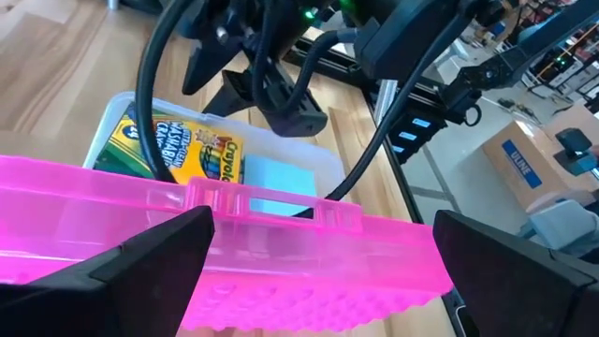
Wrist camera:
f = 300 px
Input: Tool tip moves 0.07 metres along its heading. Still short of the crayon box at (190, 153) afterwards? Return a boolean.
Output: True
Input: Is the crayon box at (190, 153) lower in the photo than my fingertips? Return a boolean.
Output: False.
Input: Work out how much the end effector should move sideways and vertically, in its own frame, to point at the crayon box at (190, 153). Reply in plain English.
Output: The alignment correction needed for the crayon box at (190, 153) in the tool frame is 10.9 centimetres left and 2.1 centimetres down.
